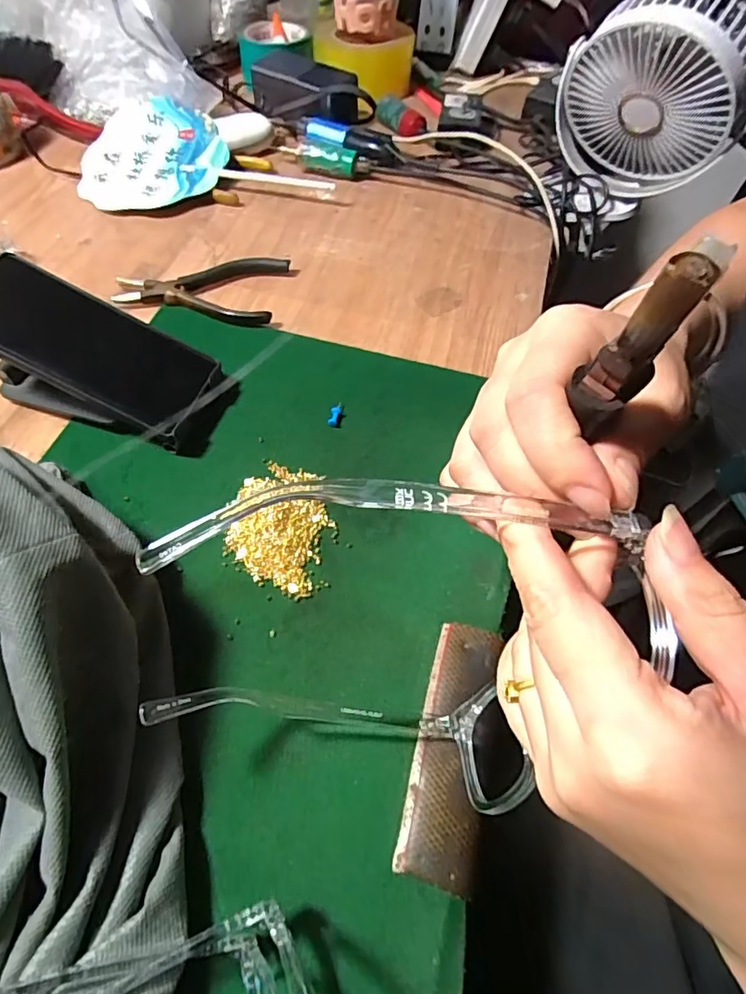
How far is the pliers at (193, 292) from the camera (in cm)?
44.8
